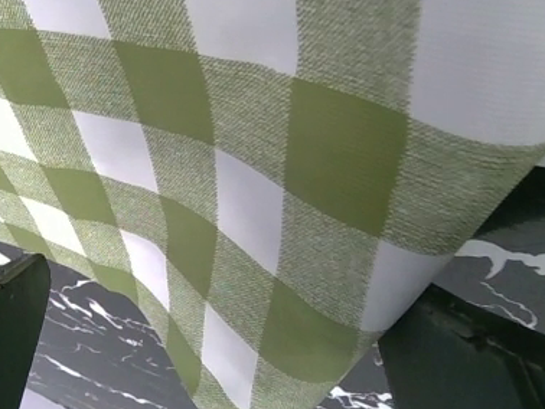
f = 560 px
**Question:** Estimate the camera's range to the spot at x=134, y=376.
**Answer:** 0.316 meters

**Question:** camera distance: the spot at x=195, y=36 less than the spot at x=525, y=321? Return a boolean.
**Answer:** true

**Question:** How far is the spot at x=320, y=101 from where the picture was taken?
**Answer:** 0.103 meters

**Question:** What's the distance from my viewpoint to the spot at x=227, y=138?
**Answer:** 0.126 meters

